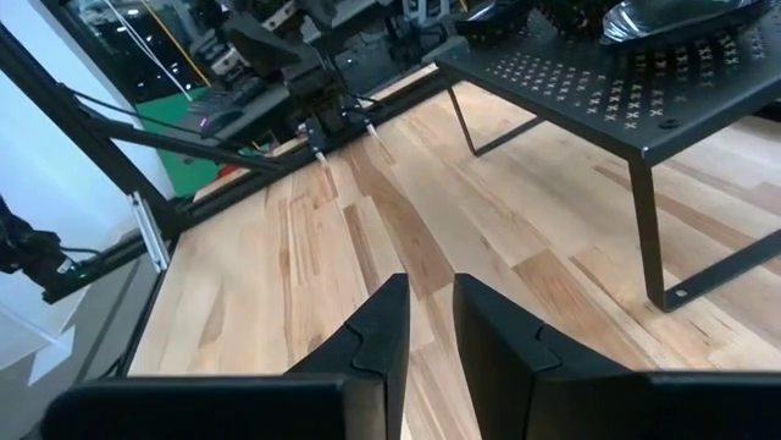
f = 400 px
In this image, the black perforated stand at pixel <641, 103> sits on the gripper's right.
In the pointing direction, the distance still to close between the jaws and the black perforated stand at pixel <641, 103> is 14cm.
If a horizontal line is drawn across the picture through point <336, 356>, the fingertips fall above it.
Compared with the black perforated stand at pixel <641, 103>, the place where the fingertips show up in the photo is lower.
